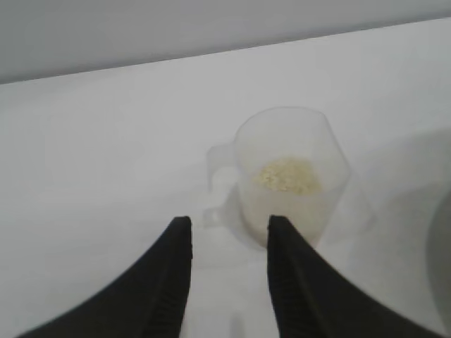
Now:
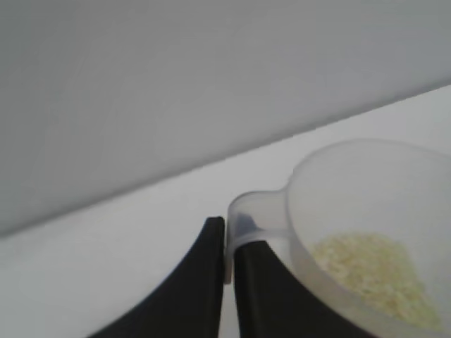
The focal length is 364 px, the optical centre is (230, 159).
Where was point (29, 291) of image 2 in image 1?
[61, 119]
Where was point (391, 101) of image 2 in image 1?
[382, 22]
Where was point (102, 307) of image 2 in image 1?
[121, 138]
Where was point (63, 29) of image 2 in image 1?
out of view
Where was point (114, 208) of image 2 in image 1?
[130, 69]
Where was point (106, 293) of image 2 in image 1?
[124, 129]
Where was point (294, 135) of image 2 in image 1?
[292, 36]
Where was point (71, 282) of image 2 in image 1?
[96, 117]
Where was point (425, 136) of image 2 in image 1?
[398, 57]
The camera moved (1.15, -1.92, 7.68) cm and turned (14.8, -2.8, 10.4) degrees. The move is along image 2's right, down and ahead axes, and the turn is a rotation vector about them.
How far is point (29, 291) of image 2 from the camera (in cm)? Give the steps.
Same point in image 1: (61, 119)
Lens distortion: small
Corrected for the turn = (61, 119) rotated by (-14.8, 2.8, -10.4) degrees = (84, 243)
Disparity in x = 84 - 29 = 55 px
Pixels from centre = 84 - 230 = -146 px
Depth = (focal length * move right - pixels from centre * move ahead) / disparity = (364 * 1.15 - (-146) * 7.68) / 55 = (418.6 - (-1121.28)) / 55 = 1539.88 / 55 = 28.0 cm
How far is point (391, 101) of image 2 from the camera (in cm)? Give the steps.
Same point in image 1: (382, 22)
Lens distortion: small
Corrected for the turn = (382, 22) rotated by (-14.8, 2.8, -10.4) degrees = (374, 95)
Disparity in x = 374 - 391 = -17 px
Pixels from centre = 374 - 230 = 144 px
Depth = (focal length * move right - pixels from centre * move ahead) / disparity = (364 * 1.15 - 144 * 7.68) / (-17) = (418.6 - 1105.92) / (-17) = -687.32 / (-17) = 40.4 cm
